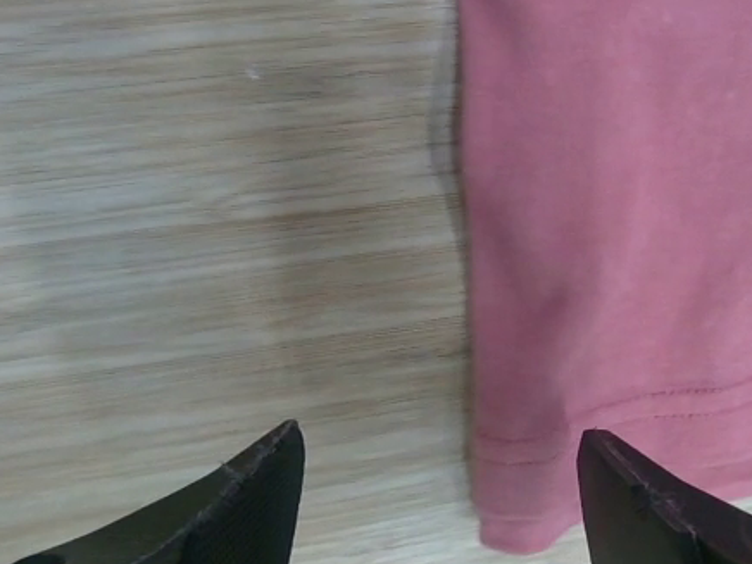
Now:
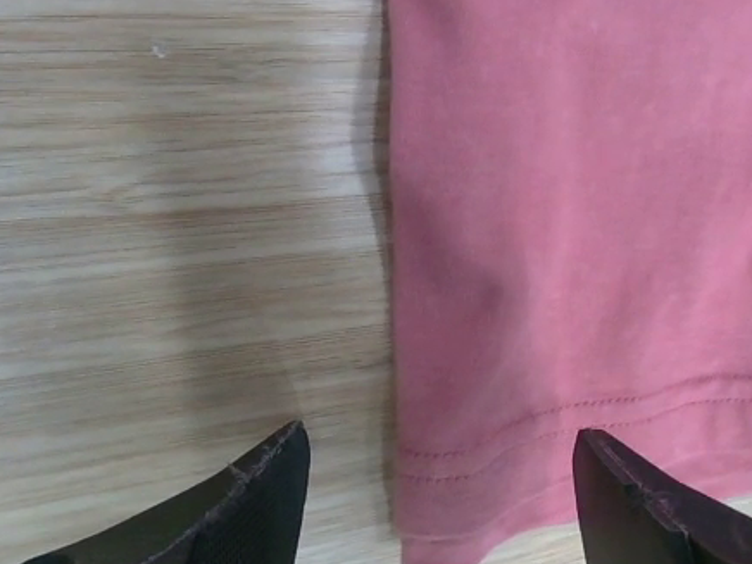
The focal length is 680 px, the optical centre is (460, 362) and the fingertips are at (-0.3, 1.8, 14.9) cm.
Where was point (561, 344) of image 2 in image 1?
[637, 334]
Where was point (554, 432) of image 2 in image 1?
[631, 420]
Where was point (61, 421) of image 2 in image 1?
[180, 401]
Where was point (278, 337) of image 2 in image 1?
[366, 327]
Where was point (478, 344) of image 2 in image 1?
[550, 336]
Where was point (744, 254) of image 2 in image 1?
out of view
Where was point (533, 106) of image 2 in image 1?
[603, 103]
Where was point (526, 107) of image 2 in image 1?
[596, 105]
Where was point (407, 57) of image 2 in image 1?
[477, 65]
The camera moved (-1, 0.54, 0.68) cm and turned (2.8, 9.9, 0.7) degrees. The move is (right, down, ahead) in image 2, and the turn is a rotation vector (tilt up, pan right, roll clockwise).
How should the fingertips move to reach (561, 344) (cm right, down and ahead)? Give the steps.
Same point in image 1: (637, 334)
Lens distortion: small
With the camera's turn undone = (637, 334) rotated by (-2.8, -9.9, -0.7) degrees = (516, 366)
Shift in x = 516 − 561 = -45 px
Pixels from centre = 516 − 460 = 56 px
Depth = (focal length × move right − pixels from centre × move ahead) ÷ shift = (680 × (-1) − 56 × 0.68) ÷ (-45) = (-680 − 38.08) ÷ (-45) = -718.08 ÷ (-45) = 16.0 cm
Right of the camera = (x − centre x) × depth ÷ focal length = (561 − 460) × 16.0 ÷ 680 = 2.4 cm
Down from the camera = (y − centre y) × depth ÷ focal length = (344 − 362) × 16.0 ÷ 680 = -0.4 cm
From the fingertips = (right, down, depth) − fingertips = (2.4, -0.4, 16.0) − (-0.3, 1.8, 14.9) = (2.7, -2.2, 1.1) cm
Would the fingertips close on that exact spot? no
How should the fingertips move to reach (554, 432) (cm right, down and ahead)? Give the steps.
Same point in image 1: (631, 420)
Lens distortion: small
With the camera's turn undone = (631, 420) rotated by (-2.8, -9.9, -0.7) degrees = (512, 450)
Shift in x = 512 − 554 = -42 px
Pixels from centre = 512 − 460 = 52 px
Depth = (focal length × move right − pixels from centre × move ahead) ÷ shift = (680 × (-1) − 52 × 0.68) ÷ (-42) = (-680 − 35.36) ÷ (-42) = -715.36 ÷ (-42) = 17.0 cm
Right of the camera = (x − centre x) × depth ÷ focal length = (554 − 460) × 17.0 ÷ 680 = 2.4 cm
Down from the camera = (y − centre y) × depth ÷ focal length = (432 − 362) × 17.0 ÷ 680 = 1.8 cm
From the fingertips = (right, down, depth) − fingertips = (2.4, 1.8, 17.0) − (-0.3, 1.8, 14.9) = (2.7, 0.0, 2.1) cm
Would the fingertips close on that exact spot? maybe
